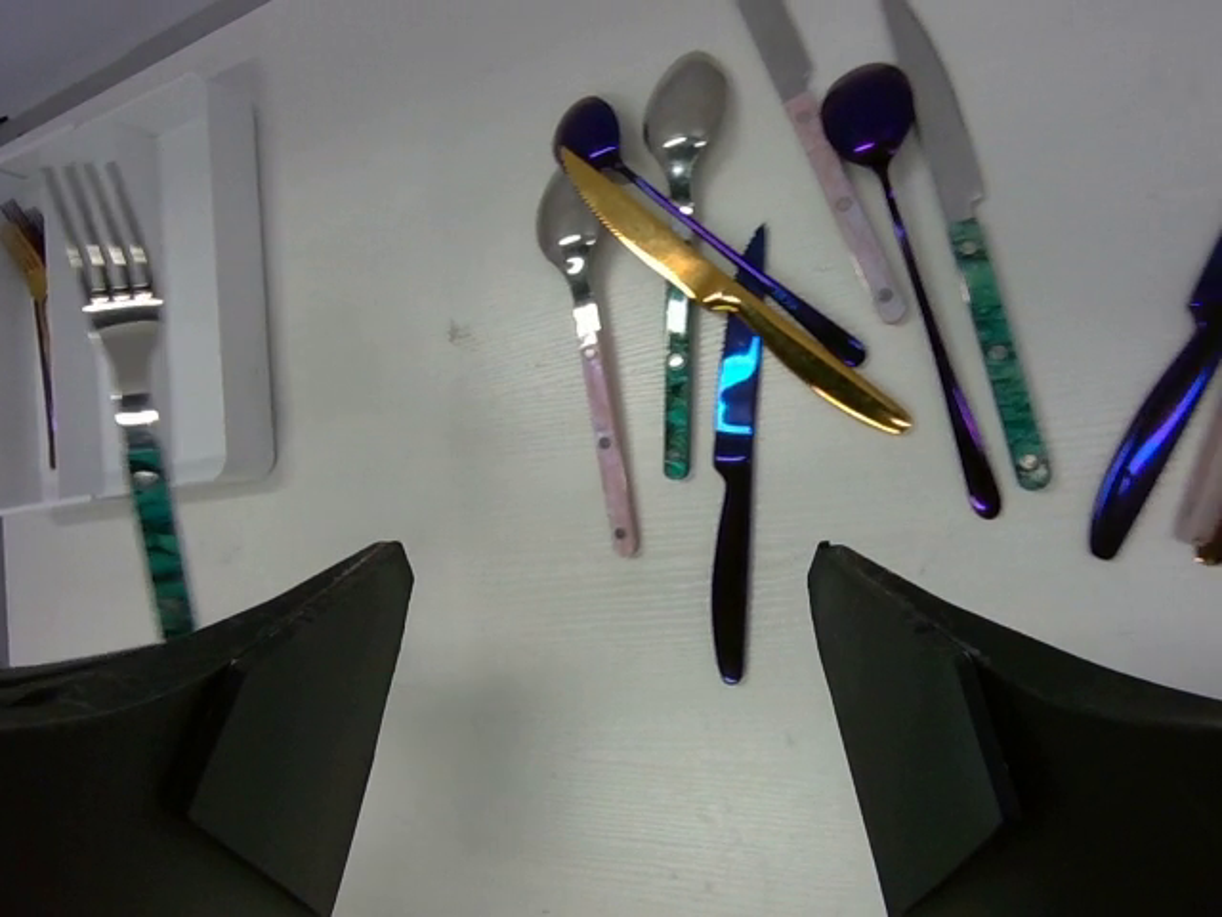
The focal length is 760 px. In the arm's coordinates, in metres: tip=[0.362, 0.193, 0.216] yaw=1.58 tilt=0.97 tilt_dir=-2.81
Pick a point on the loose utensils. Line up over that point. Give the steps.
Loose utensils: at (736, 306)
Spot straight below the gripper: (810, 519)
Error right in the image ≈ -0.030 m
Error up in the image ≈ 0.098 m
Image right, in the arm's axes = (cos(yaw), sin(yaw)) = (cos(1.58), sin(1.58)) = (-0.009, 1.000)
Image up, in the arm's axes = (-sin(yaw), cos(yaw)) = (-1.000, -0.009)
Move = error right × image right + error up × image up = -0.030 × (-0.009, 1.000) + 0.098 × (-1.000, -0.009) = (-0.098, -0.031) m
New position = tip + move = (0.362, 0.193) + (-0.098, -0.031) = (0.264, 0.162) m
Length of the move = √((-0.098)² + (-0.031)²) = 0.103 m
Already lined up (within 0.02 m)? 0.103 ≥ 0.02, so no
